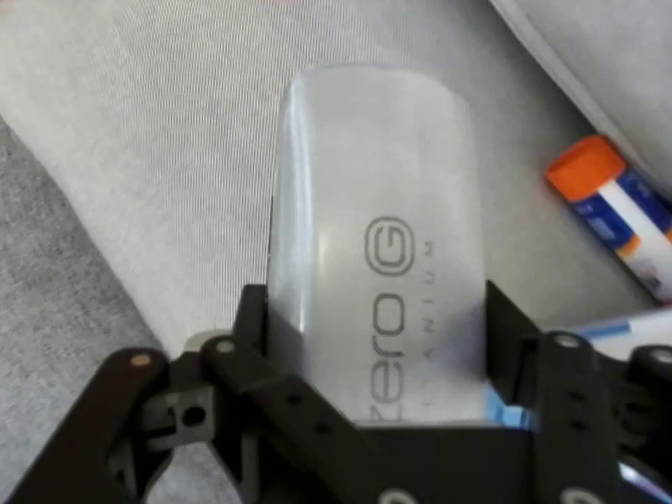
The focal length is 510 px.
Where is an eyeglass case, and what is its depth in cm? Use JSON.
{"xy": [373, 175], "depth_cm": 15.0}
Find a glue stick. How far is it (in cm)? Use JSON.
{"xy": [625, 218], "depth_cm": 23.0}
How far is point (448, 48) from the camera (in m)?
0.250
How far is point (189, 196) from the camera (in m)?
0.262
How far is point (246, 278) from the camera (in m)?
0.260
